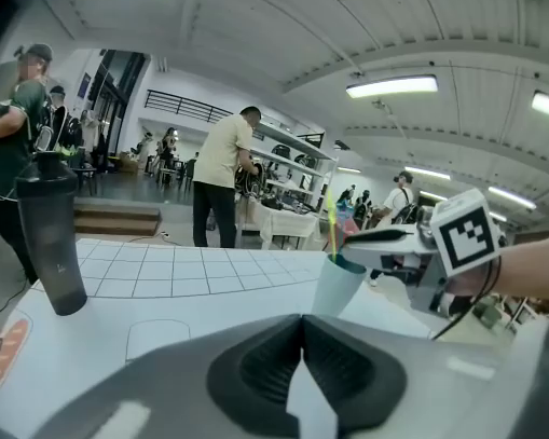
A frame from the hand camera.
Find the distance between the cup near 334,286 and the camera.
24.2cm or so.

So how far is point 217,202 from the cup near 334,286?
That's roughly 141.4cm.

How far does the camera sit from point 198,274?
It's 33.0cm away.

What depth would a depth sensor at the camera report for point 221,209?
Roughly 150.9cm from the viewpoint.

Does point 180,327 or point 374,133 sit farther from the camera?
Point 374,133 is the more distant one.

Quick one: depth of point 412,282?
About 15.9cm.

